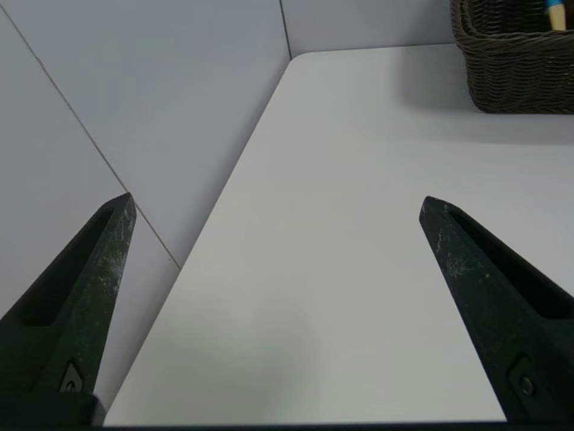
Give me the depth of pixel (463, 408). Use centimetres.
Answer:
25.4 centimetres
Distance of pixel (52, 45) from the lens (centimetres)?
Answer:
22.9 centimetres
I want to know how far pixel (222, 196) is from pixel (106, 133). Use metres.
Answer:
0.169 metres
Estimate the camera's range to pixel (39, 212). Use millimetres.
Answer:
234 millimetres
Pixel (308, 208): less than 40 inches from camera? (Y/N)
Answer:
Y
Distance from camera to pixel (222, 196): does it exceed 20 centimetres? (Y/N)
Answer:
Y
